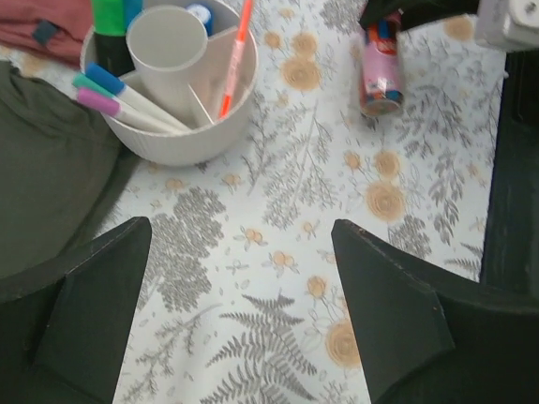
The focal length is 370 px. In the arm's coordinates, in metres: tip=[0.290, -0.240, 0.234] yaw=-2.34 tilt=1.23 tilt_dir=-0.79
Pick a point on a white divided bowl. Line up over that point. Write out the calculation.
White divided bowl: pixel (206, 142)
Going straight down, the gripper lands at: (229, 279)
Gap right in the picture ≈ -0.024 m
Gap up in the picture ≈ 0.105 m
Picture right, in the arm's axes = (cos(yaw), sin(yaw)) = (cos(-2.34), sin(-2.34)) = (-0.696, -0.718)
Picture up, in the arm's axes = (-sin(yaw), cos(yaw)) = (0.718, -0.696)
Move = gap right * picture right + gap up * picture up = -0.024 * (-0.696, -0.718) + 0.105 * (0.718, -0.696) = (0.092, -0.056) m
New position = tip + move = (0.290, -0.240) + (0.092, -0.056) = (0.382, -0.296) m
Distance to move = sqrt(0.092^2 + (-0.056)^2) = 0.108 m
Lined up to begin with (within 0.02 m)? 0.108 >= 0.02, so no
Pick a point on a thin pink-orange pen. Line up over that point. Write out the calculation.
Thin pink-orange pen: pixel (247, 6)
Going straight down, the gripper lands at: (229, 279)
Gap right in the picture ≈ 0.008 m
Gap up in the picture ≈ 0.216 m
Picture right, in the arm's axes = (cos(yaw), sin(yaw)) = (cos(-2.34), sin(-2.34)) = (-0.696, -0.718)
Picture up, in the arm's axes = (-sin(yaw), cos(yaw)) = (0.718, -0.696)
Move = gap right * picture right + gap up * picture up = 0.008 * (-0.696, -0.718) + 0.216 * (0.718, -0.696) = (0.150, -0.156) m
New position = tip + move = (0.290, -0.240) + (0.150, -0.156) = (0.440, -0.396) m
Distance to move = sqrt(0.150^2 + (-0.156)^2) = 0.216 m
Lined up to begin with (within 0.02 m)? 0.216 >= 0.02, so no
